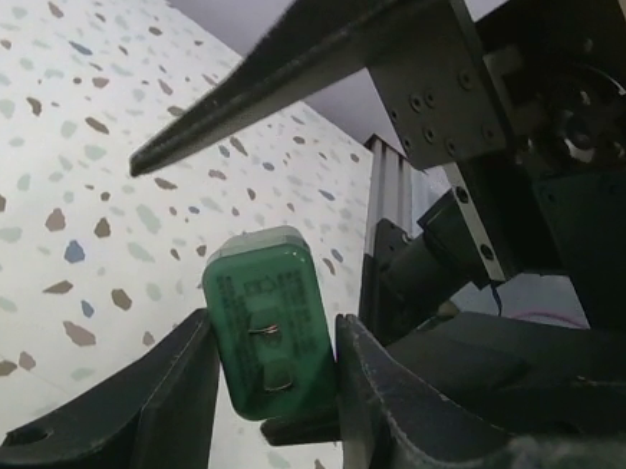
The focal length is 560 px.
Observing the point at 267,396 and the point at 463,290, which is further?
the point at 463,290

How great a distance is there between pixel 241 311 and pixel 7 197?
0.924 ft

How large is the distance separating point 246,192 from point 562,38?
40.7 centimetres

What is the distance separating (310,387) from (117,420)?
2.41 inches

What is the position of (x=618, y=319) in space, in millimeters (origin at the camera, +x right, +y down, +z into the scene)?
(70, 19, 128)

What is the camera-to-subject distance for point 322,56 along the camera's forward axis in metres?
0.119

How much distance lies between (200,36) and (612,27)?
2.031 ft

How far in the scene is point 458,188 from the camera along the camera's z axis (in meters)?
0.168

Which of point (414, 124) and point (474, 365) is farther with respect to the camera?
point (414, 124)

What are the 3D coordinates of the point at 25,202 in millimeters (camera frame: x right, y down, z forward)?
(-182, -20, 351)

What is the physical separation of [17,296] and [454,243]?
0.334 metres

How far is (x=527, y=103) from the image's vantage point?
0.130m

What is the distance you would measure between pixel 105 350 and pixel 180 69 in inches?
13.91

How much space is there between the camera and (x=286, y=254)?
0.129 metres

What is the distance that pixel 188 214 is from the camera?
0.440 meters

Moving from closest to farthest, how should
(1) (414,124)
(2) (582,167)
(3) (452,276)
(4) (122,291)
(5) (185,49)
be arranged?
(2) (582,167) → (1) (414,124) → (4) (122,291) → (3) (452,276) → (5) (185,49)

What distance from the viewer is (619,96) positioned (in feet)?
0.364

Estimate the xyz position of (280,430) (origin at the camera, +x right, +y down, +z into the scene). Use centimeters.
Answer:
(-0.9, 5.5, 15.5)

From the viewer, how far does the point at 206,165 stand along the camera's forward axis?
496mm

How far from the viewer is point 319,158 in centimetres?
64.0

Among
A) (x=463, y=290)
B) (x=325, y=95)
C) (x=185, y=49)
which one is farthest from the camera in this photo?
(x=325, y=95)

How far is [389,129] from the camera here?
0.773 m
